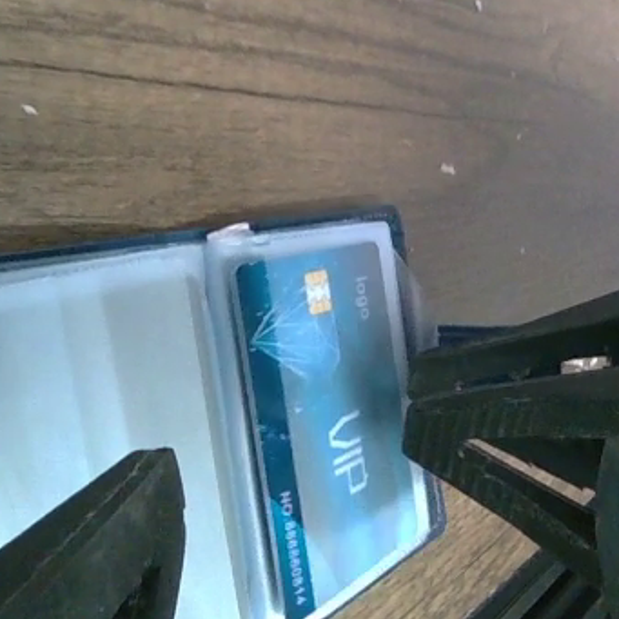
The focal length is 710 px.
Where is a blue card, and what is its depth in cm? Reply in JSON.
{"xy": [345, 503], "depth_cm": 18.2}
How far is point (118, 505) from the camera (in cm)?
7.4
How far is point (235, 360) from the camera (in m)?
0.16
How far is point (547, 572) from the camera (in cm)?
29.4
